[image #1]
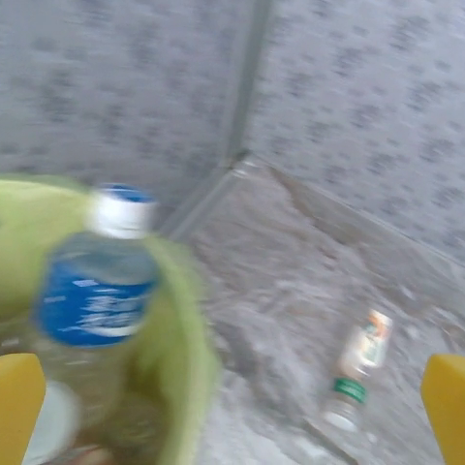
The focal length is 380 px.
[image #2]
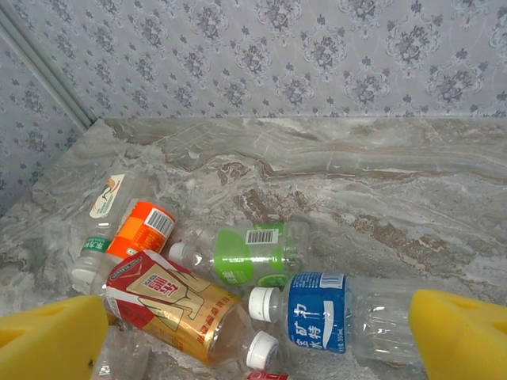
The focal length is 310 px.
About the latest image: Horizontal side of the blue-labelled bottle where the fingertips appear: left
